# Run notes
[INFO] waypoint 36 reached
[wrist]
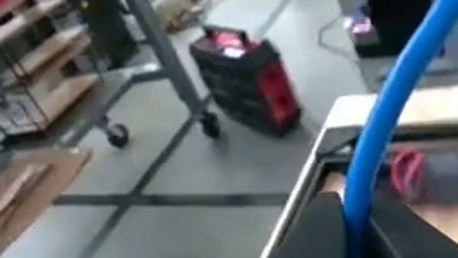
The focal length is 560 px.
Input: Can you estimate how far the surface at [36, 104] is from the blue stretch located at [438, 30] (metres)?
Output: 2.37 metres
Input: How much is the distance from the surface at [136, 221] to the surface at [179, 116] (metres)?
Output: 0.78 metres
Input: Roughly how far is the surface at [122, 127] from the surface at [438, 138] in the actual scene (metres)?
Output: 2.38 metres
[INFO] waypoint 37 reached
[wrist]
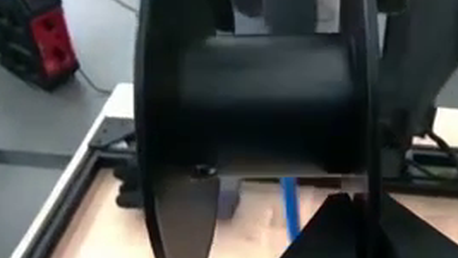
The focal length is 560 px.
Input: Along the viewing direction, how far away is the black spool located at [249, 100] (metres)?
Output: 0.12 metres
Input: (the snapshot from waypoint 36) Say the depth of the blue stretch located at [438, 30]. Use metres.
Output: 0.09 metres
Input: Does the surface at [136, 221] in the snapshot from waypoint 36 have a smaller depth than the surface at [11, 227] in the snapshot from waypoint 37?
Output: No
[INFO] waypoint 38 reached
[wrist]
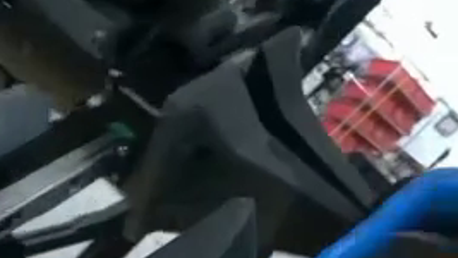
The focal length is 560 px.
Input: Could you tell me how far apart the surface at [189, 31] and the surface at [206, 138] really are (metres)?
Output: 0.04 metres
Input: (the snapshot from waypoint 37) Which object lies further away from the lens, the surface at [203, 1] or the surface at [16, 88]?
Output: The surface at [16, 88]
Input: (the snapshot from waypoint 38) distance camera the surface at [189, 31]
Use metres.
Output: 0.18 metres
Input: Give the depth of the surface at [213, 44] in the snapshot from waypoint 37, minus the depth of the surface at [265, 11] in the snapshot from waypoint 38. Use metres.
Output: -0.10 metres
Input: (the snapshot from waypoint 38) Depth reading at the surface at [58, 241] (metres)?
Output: 0.66 metres
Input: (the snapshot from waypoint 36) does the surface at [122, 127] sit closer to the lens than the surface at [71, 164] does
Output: No
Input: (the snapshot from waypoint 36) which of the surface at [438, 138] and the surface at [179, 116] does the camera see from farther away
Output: The surface at [179, 116]
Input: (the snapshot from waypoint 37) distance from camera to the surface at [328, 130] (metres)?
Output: 0.11 metres
